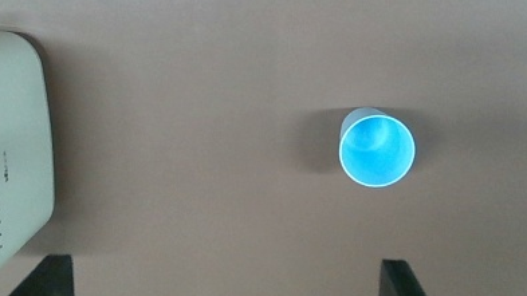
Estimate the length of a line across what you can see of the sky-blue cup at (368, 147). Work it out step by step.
Real size ≈ 8.6 cm
Edge pixels: (339, 147), (415, 147)
Size in pixels = 415 - 339 = 76 px
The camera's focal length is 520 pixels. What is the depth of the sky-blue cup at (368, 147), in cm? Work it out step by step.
Depth = focal length × real size / size in pixels = 520 × 8.6 / 76 = 58.8 cm
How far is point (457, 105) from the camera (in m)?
0.60
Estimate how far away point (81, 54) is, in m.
0.61
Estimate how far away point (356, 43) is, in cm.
59.6
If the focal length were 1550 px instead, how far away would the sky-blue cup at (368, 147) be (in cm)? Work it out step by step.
Depth = focal length × real size / size in pixels = 1550 × 8.6 / 76 = 175.4 cm
